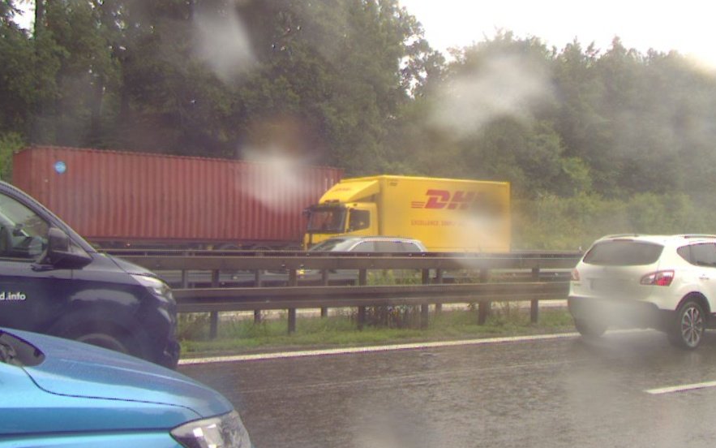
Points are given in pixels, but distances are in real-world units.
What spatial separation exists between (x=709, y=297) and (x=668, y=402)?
1.76 meters

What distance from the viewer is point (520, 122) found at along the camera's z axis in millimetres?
69197

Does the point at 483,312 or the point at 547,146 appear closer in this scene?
the point at 483,312

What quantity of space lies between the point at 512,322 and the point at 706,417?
3.27m

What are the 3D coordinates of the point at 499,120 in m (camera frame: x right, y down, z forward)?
(11.74, -8.40, 69.66)

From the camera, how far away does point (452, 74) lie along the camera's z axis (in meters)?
79.1

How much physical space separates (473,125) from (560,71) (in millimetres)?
16178

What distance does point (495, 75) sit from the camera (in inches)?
3061

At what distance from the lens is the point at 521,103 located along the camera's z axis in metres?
68.9

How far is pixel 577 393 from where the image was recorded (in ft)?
40.1

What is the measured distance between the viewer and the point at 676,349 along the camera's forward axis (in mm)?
11678

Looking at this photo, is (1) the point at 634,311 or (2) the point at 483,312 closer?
(1) the point at 634,311

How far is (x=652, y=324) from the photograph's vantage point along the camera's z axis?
11678 mm

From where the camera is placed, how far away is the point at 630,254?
11.9 m

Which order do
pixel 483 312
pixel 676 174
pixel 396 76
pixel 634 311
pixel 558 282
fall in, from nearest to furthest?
pixel 634 311 < pixel 558 282 < pixel 483 312 < pixel 396 76 < pixel 676 174

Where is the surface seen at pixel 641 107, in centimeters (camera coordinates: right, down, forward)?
(2762, -1105, 8336)

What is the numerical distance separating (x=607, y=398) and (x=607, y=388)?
16cm

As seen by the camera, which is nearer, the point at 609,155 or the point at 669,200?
the point at 669,200

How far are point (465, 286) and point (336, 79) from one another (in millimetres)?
50105

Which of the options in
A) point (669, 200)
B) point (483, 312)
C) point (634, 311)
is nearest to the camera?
point (634, 311)

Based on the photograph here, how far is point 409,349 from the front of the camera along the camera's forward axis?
43.7ft

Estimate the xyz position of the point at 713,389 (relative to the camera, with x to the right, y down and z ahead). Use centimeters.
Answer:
(512, 232, 1243)

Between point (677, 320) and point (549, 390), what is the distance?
2061mm
